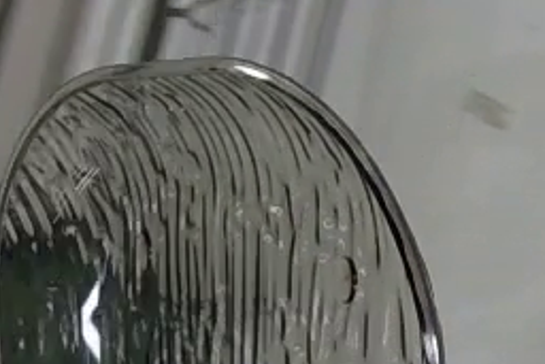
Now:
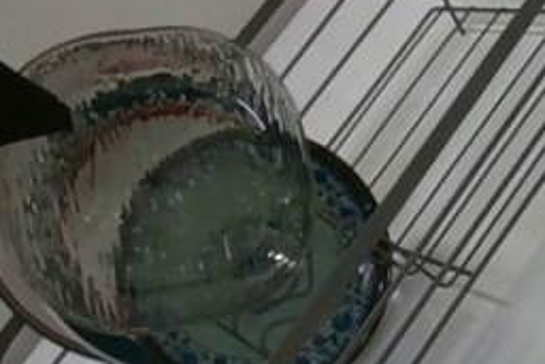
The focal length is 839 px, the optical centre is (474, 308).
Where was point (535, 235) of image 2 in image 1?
hidden
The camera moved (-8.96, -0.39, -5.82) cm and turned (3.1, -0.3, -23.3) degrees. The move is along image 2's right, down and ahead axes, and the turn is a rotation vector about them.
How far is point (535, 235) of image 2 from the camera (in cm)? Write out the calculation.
Match in image 1: hidden, so can't triangulate
Depth: about 46.8 cm
